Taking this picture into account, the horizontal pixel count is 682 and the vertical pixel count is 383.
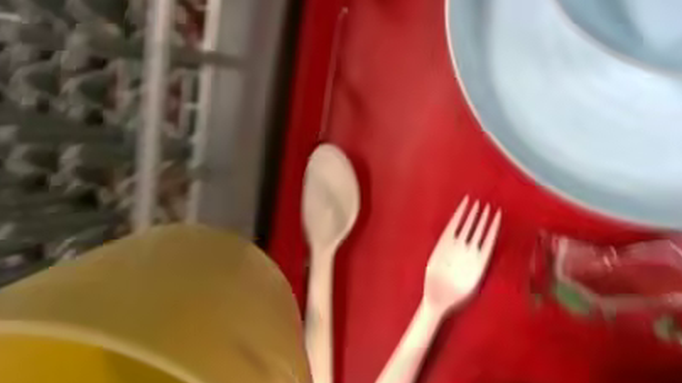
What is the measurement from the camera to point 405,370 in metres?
0.275

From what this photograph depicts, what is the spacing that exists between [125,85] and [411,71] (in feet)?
0.582

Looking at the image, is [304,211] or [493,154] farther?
[304,211]

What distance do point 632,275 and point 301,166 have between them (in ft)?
0.527

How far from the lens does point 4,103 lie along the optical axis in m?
0.376

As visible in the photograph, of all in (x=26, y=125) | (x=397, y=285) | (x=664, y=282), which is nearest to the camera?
(x=664, y=282)

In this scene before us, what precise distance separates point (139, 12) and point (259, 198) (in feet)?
0.455

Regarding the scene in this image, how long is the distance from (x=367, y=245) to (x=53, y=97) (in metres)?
0.236

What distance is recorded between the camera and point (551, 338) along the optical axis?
9.84 inches

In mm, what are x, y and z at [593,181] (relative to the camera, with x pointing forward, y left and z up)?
(231, -104, 4)

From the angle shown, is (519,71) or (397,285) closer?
(519,71)

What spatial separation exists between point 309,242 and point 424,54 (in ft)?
0.363

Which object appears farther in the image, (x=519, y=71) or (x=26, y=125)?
(x=26, y=125)

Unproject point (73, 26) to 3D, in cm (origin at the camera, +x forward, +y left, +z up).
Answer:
(34.3, 17.0, 10.5)

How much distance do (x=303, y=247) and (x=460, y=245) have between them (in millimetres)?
84

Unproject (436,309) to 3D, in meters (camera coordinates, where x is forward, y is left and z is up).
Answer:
(0.266, -0.046, -0.057)

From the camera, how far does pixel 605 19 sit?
230 millimetres

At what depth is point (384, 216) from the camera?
28.0 centimetres

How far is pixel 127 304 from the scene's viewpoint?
0.075 m

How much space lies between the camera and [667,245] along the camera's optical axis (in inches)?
8.94

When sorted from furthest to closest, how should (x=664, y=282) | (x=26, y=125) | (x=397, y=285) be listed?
(x=26, y=125) → (x=397, y=285) → (x=664, y=282)

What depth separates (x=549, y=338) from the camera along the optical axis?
9.85 inches

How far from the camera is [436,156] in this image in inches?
10.46
